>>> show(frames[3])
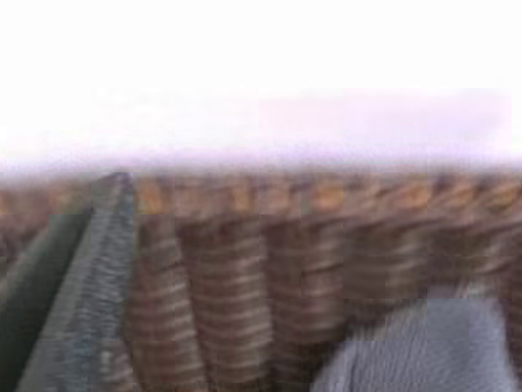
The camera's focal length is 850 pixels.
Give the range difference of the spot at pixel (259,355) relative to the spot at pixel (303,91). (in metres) 0.044
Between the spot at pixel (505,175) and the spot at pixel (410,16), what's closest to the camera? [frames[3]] spot at pixel (410,16)
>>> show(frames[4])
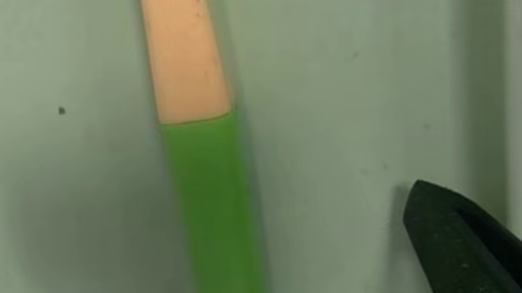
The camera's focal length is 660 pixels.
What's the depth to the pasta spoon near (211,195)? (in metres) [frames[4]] 0.132
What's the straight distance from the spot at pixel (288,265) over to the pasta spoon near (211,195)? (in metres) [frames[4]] 0.028
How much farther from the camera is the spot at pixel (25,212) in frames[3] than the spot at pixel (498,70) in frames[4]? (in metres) 0.069
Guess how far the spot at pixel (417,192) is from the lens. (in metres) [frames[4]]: 0.134
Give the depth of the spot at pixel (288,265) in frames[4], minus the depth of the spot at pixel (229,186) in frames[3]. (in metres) -0.056
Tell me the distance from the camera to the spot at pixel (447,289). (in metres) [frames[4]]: 0.116
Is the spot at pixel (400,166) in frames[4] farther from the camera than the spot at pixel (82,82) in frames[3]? Nope.
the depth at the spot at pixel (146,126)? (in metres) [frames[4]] 0.141
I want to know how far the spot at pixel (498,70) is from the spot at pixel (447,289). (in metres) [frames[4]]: 0.043
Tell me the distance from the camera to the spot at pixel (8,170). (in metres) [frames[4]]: 0.145
